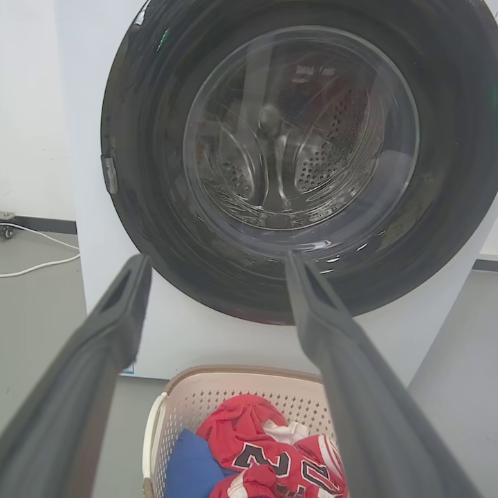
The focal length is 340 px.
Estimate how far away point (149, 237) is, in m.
0.468
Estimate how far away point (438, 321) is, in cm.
56.8
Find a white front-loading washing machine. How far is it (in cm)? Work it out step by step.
Pixel: (290, 125)
Endpoints: (75, 191), (497, 191)
Span in the image = 497 - 75 = 422 px
Actual span ≈ 54.7 cm
Distance = focal length * actual span / span in the image = 340 * 54.7 / 422 = 44.1 cm
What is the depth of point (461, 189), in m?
0.417
